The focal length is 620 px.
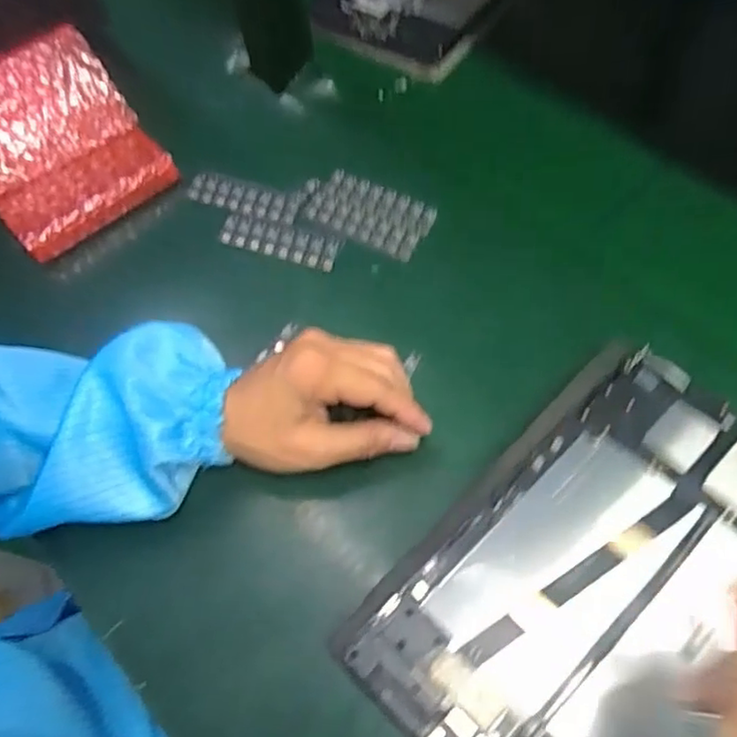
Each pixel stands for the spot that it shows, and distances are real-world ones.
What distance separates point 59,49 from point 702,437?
1.704 feet

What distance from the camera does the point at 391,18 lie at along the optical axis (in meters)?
0.583

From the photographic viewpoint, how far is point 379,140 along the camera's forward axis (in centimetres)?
54.6

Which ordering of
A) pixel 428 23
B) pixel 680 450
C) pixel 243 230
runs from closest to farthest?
pixel 680 450 → pixel 243 230 → pixel 428 23

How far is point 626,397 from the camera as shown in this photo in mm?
342

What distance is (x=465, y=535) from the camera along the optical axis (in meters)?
0.311

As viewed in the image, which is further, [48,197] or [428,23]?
[428,23]

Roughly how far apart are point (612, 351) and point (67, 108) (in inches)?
17.27

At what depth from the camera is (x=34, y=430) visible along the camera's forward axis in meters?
0.345

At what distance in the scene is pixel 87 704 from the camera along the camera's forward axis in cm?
35.4

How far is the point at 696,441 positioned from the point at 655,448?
2.3 centimetres

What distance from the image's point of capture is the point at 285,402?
332mm

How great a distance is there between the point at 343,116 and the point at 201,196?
136mm

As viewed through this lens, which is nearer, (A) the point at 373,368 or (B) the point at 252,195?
(A) the point at 373,368

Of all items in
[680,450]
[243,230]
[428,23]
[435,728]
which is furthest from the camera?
[428,23]

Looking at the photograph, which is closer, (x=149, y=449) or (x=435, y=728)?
(x=435, y=728)

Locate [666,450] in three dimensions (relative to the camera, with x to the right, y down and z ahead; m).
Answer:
(0.160, 0.045, 0.320)

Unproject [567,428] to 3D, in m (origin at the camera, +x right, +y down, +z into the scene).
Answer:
(0.113, 0.035, 0.340)

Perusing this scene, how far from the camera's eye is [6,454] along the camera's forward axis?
1.174ft

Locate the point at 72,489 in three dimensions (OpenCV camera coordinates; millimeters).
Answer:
(-158, 67, 340)

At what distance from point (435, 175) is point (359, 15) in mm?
173

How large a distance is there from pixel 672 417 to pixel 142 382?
0.286m

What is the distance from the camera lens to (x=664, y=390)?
1.129 feet
